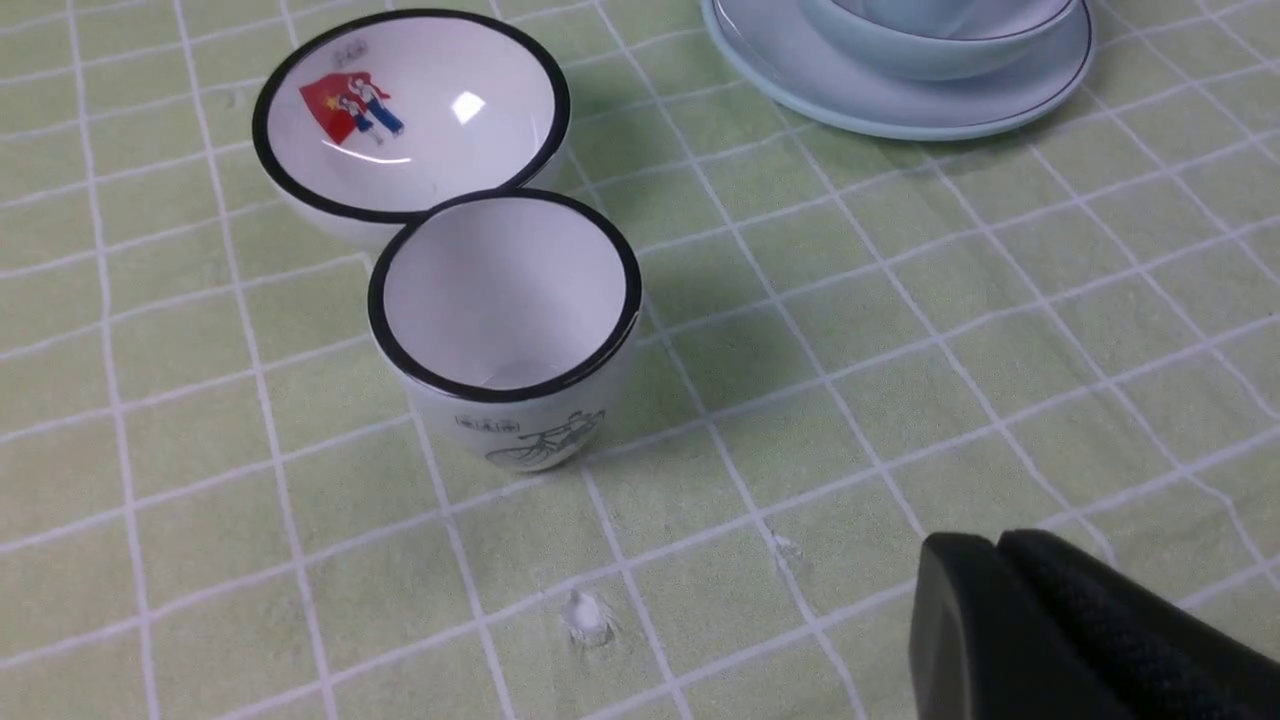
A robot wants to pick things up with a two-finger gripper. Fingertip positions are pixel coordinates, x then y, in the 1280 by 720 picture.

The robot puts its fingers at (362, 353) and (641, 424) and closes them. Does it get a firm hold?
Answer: Yes

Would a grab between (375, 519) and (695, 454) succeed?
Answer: No

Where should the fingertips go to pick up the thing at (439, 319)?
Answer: [[373, 388], [658, 341]]

